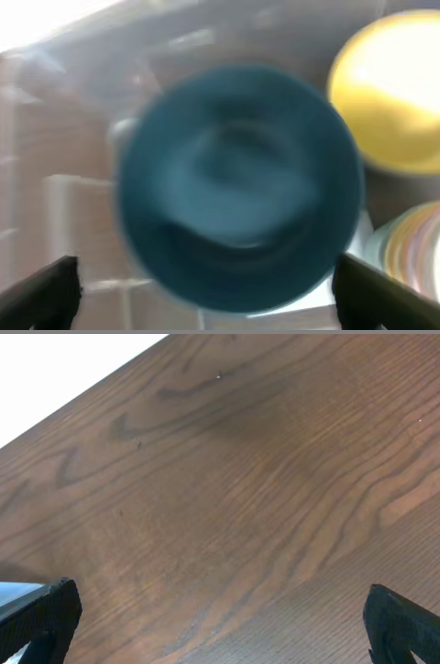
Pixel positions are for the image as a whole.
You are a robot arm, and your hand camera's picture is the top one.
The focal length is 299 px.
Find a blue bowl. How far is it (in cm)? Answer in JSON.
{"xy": [239, 182], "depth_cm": 25.8}
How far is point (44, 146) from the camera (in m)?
0.370
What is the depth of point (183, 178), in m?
0.261
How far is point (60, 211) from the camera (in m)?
0.343
